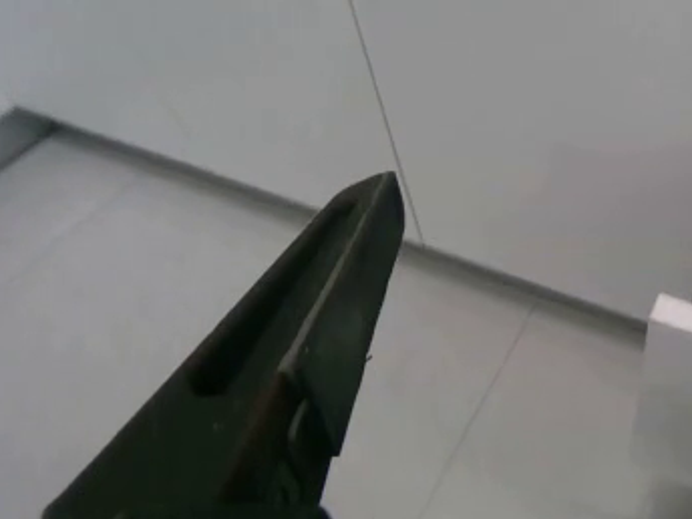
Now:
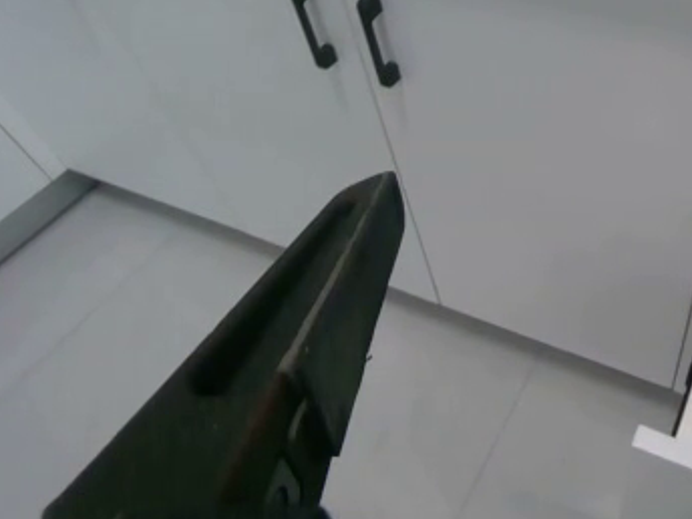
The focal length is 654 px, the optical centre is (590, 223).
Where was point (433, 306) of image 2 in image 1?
[417, 250]
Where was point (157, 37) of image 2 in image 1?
out of view
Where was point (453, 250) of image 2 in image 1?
[434, 164]
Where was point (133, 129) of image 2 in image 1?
[78, 42]
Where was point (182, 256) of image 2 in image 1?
[141, 207]
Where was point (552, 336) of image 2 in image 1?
[548, 277]
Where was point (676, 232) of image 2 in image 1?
out of view
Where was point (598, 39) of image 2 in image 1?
out of view
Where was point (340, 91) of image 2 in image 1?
out of view
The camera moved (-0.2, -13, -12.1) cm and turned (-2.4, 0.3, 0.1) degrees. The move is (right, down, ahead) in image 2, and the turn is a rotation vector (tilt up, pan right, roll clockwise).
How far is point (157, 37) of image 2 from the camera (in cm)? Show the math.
In image 1: out of view, so can't triangulate
Depth by eye ≈ 74.8 cm
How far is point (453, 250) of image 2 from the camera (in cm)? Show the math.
In image 1: (434, 164)
Lens distortion: small
Corrected for the turn = (434, 164) rotated by (2.4, -0.3, -0.1) degrees = (430, 136)
Parallax in y = 136 - 250 = -114 px
Pixels from centre = 136 - 223 = -87 px
Depth = (focal length · move down - pixels from centre · move ahead) / parallax = (654 · (-13) - (-87) · (-12.1)) / (-114) = (-8502 - 1052.7) / (-114) = -9554.7 / (-114) = 83.8 cm
